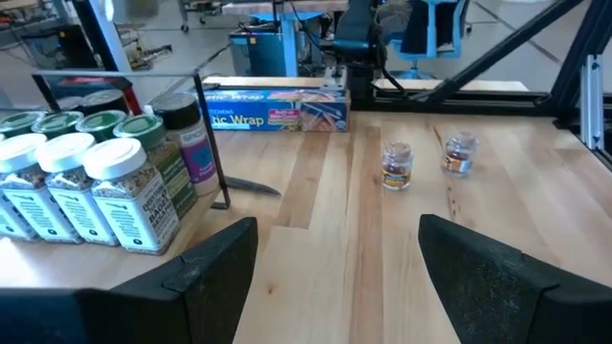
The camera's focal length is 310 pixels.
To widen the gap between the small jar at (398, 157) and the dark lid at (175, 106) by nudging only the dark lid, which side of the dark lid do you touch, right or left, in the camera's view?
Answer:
right
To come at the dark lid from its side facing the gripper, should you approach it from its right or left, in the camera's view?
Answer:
right
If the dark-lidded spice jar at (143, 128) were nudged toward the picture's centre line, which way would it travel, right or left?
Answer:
right
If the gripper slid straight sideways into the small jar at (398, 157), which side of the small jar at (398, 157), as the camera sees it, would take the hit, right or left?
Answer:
left
